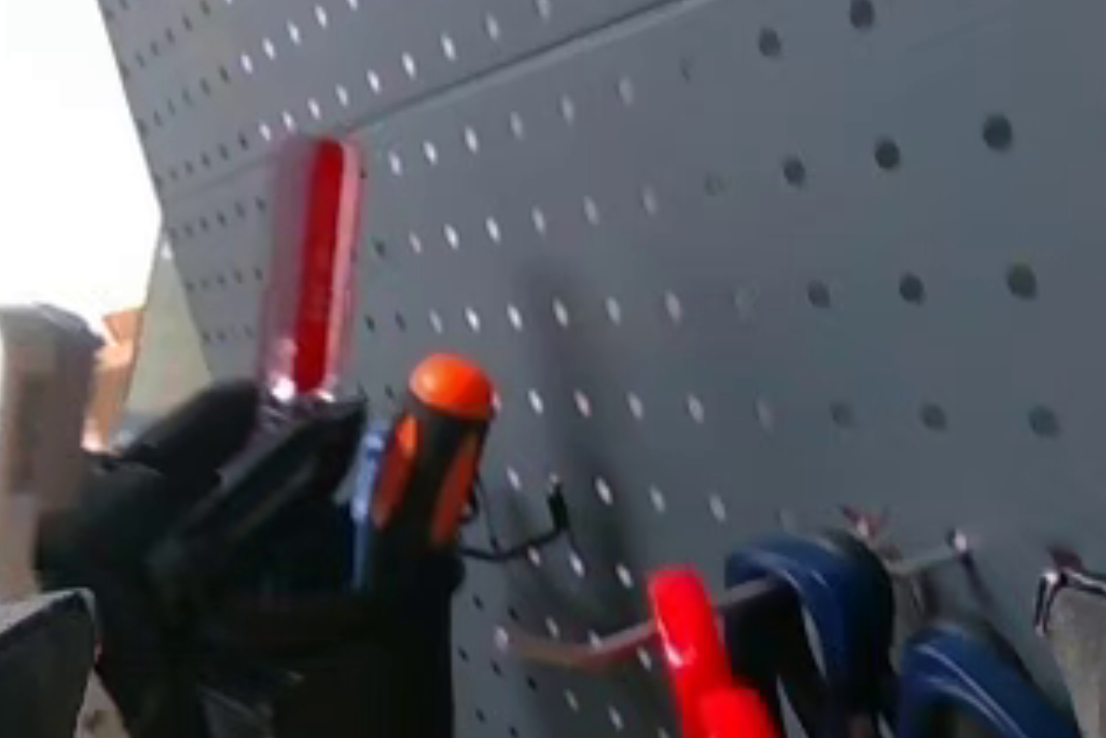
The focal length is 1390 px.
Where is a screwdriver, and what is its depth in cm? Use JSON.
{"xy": [425, 480], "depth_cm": 34.4}
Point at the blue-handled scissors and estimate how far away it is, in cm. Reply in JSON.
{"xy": [890, 715], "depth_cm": 24.2}
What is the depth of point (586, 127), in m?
0.304
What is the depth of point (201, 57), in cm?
49.2
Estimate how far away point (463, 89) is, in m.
0.344
